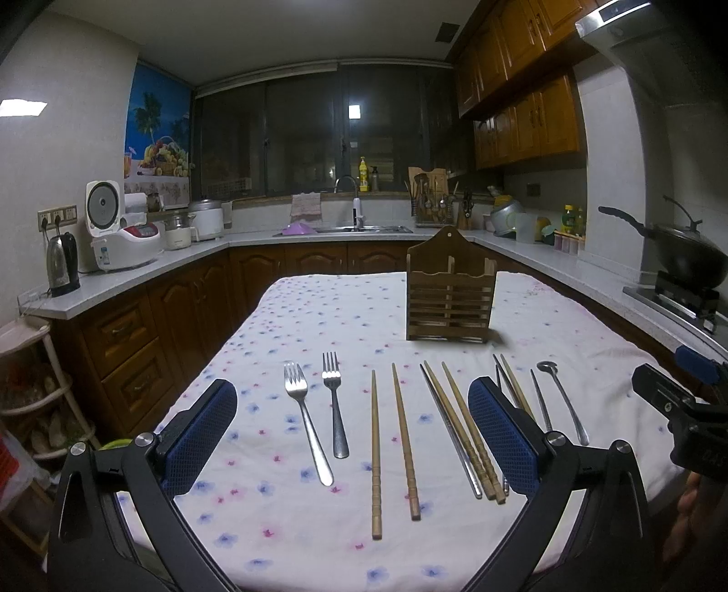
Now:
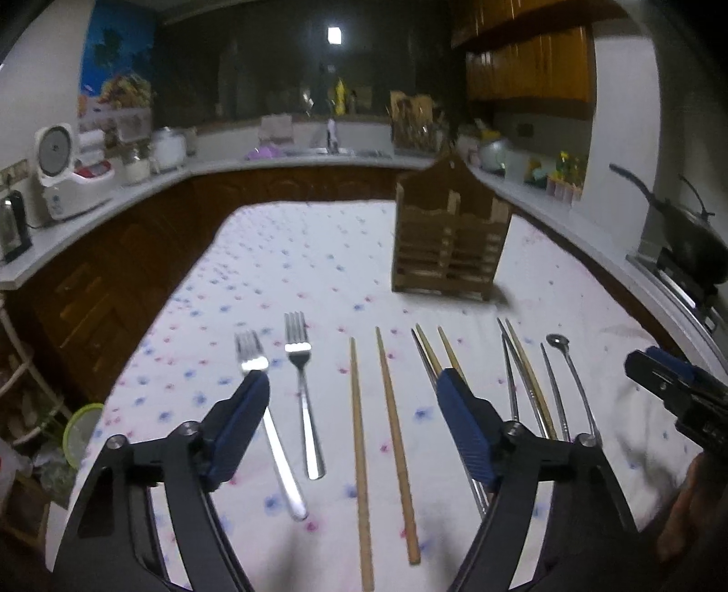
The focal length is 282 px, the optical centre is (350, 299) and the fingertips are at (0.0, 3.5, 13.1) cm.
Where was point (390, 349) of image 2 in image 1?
[403, 377]
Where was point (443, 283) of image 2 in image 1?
[447, 330]
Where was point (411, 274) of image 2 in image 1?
[421, 325]
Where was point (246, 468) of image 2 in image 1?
[288, 451]
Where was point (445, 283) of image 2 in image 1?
[449, 331]
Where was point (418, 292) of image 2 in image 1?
[428, 339]
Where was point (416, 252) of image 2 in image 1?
[424, 307]
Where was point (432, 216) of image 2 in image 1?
[433, 276]
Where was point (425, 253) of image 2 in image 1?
[432, 308]
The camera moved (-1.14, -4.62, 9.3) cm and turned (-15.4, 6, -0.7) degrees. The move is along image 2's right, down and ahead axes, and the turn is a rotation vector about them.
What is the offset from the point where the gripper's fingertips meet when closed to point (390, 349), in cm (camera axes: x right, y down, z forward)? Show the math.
Same point in image 1: (403, 377)
Lens distortion: too large to triangulate
Depth: about 28.3 cm
Right of the camera = (x - centre x) * depth / focal length = (390 - 350) * 28.3 / 282 = 4.0 cm
Down from the camera = (y - centre y) * depth / focal length = (349 - 299) * 28.3 / 282 = 5.0 cm
From the fingertips = (right, down, depth) - fingertips = (4.0, 5.0, 28.3) - (0.0, 3.5, 13.1) = (4.0, 1.5, 15.2) cm
Between the fingers? no
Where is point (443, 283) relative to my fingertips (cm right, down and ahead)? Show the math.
Same point in image 1: (447, 330)
Lens distortion: too large to triangulate
Depth: about 36.0 cm
Right of the camera: about 12.3 cm
Down from the camera: about -2.1 cm
From the fingertips = (right, down, depth) - fingertips = (12.3, -2.1, 36.0) - (0.0, 3.5, 13.1) = (12.3, -5.6, 22.9) cm
Between the fingers? no
